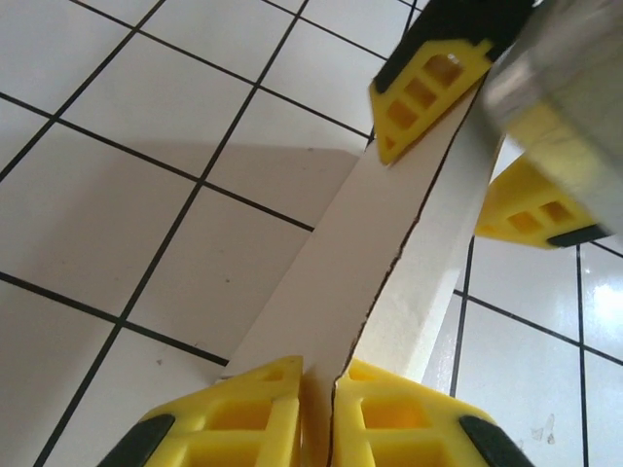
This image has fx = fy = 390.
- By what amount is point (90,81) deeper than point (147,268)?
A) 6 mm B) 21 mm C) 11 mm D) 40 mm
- D
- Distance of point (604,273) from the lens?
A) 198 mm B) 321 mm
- B
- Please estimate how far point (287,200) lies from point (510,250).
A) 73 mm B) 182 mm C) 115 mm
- B
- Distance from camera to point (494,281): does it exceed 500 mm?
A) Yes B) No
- B
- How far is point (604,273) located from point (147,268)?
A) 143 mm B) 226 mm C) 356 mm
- C
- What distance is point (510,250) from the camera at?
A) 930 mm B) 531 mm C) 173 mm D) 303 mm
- D
